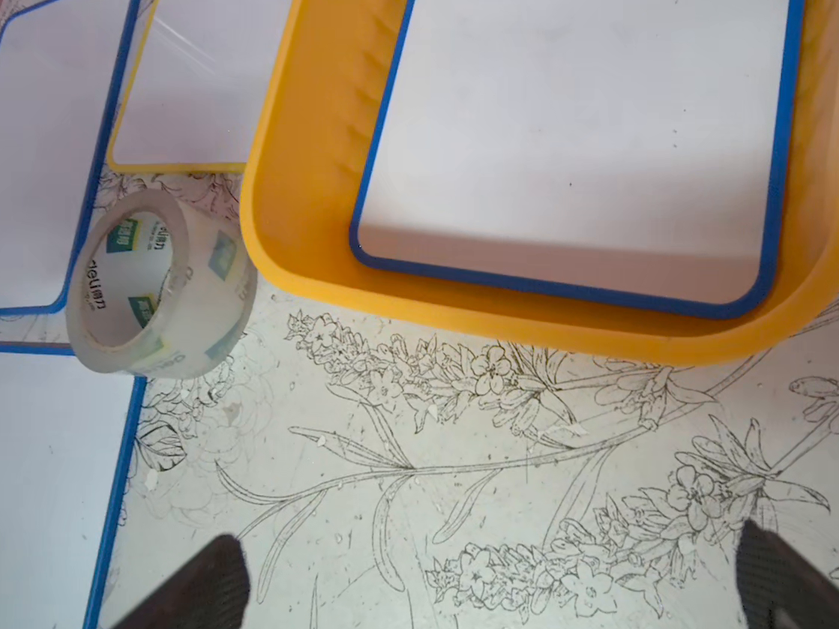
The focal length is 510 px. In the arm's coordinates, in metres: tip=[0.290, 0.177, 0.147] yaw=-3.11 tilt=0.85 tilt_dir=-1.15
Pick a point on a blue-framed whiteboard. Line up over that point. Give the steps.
Blue-framed whiteboard: pixel (580, 150)
Where the gripper would land: (618, 502)
Error right in the image ≈ -0.006 m
Error up in the image ≈ 0.152 m
Image right, in the arm's axes = (cos(yaw), sin(yaw)) = (cos(-3.11), sin(-3.11)) = (-1.000, -0.032)
Image up, in the arm's axes = (-sin(yaw), cos(yaw)) = (0.032, -1.000)
Move = error right * image right + error up * image up = -0.006 * (-1.000, -0.032) + 0.152 * (0.032, -1.000) = (0.011, -0.152) m
New position = tip + move = (0.290, 0.177) + (0.011, -0.152) = (0.301, 0.025) m
Distance to move = sqrt(0.011^2 + (-0.152)^2) = 0.152 m
Lined up already (within 0.02 m)? 0.152 >= 0.02, so no
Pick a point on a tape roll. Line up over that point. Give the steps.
Tape roll: pixel (130, 291)
Where the gripper would land: (618, 502)
Error right in the image ≈ -0.307 m
Error up in the image ≈ 0.111 m
Image right, in the arm's axes = (cos(yaw), sin(yaw)) = (cos(-3.11), sin(-3.11)) = (-1.000, -0.032)
Image up, in the arm's axes = (-sin(yaw), cos(yaw)) = (0.032, -1.000)
Move = error right * image right + error up * image up = -0.307 * (-1.000, -0.032) + 0.111 * (0.032, -1.000) = (0.311, -0.101) m
New position = tip + move = (0.290, 0.177) + (0.311, -0.101) = (0.601, 0.076) m
Distance to move = sqrt(0.311^2 + (-0.101)^2) = 0.327 m
Lined up already (within 0.02 m)? 0.327 >= 0.02, so no
